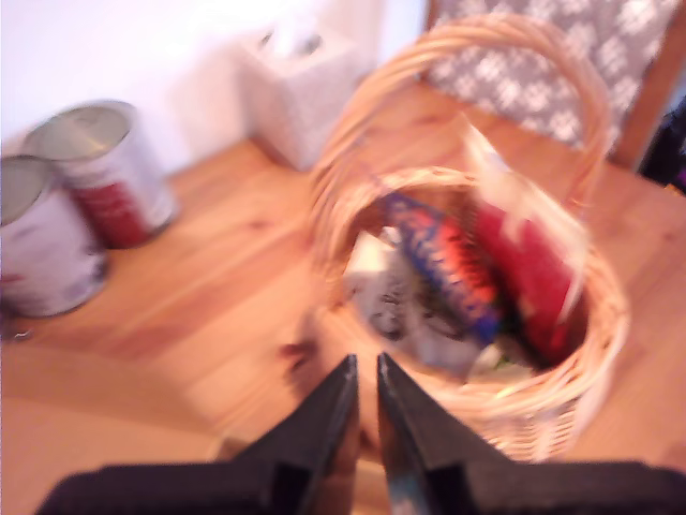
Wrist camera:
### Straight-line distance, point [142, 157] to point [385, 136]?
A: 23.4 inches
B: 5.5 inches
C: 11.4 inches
C: 11.4 inches

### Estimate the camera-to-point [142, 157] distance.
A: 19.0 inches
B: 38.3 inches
A: 19.0 inches

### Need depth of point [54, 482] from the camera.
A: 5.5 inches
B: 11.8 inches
B: 11.8 inches

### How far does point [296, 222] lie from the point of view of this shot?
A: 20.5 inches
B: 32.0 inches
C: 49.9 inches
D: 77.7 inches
A: 20.5 inches

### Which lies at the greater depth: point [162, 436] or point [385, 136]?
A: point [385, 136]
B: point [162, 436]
A: point [385, 136]

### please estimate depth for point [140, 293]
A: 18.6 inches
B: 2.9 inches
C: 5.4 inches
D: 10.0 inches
A: 18.6 inches

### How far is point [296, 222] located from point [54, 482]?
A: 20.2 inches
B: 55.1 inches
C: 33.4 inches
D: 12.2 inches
D: 12.2 inches

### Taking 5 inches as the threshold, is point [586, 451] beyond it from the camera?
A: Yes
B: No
A: Yes

